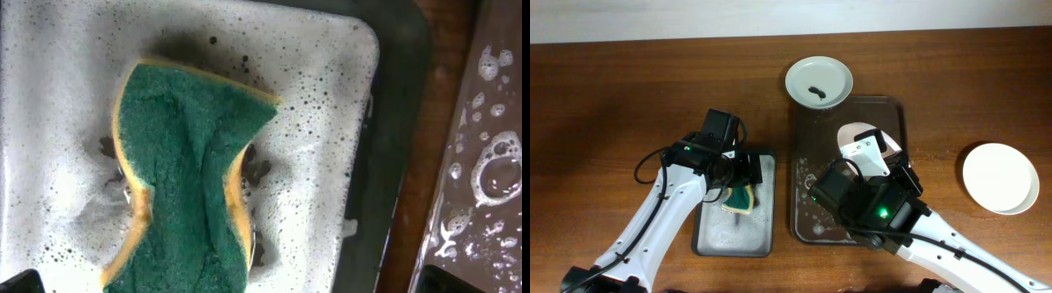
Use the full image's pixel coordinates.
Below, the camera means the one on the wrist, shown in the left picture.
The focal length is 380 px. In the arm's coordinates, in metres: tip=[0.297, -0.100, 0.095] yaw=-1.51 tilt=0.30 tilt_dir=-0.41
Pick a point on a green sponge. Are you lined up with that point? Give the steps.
Green sponge: at (189, 196)
Spot straight below the gripper: (210, 203)
Gap right in the image ≈ -0.009 m
Gap up in the image ≈ 0.004 m
Image right, in the arm's axes = (cos(yaw), sin(yaw)) = (cos(-1.51), sin(-1.51)) = (0.061, -0.998)
Image up, in the arm's axes = (-sin(yaw), cos(yaw)) = (0.998, 0.061)
Move = gap right * image right + gap up * image up = -0.009 * (0.061, -0.998) + 0.004 * (0.998, 0.061) = (0.003, 0.009) m
Target = tip + move = (0.297, -0.100) + (0.003, 0.009) = (0.300, -0.091) m
Length of the move = sqrt(0.003^2 + 0.009^2) = 0.009 m
Lined up (within 0.02 m)? 0.009 < 0.02, so yes
